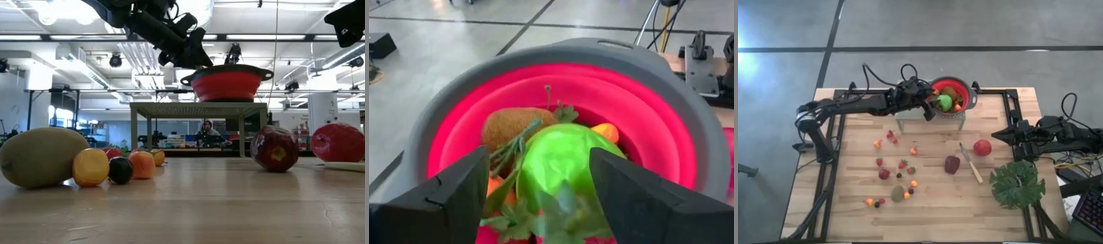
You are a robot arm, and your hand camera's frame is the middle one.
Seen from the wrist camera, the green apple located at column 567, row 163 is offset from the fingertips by 1.7 centimetres right.
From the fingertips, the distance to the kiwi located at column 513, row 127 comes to 8.4 centimetres.
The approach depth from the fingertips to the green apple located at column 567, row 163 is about 2.0 centimetres.
